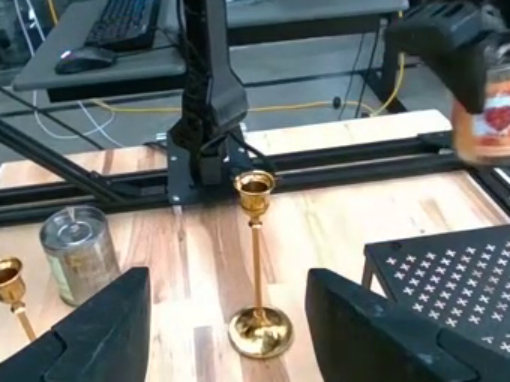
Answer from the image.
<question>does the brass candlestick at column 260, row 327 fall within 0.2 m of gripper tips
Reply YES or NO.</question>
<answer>NO.</answer>
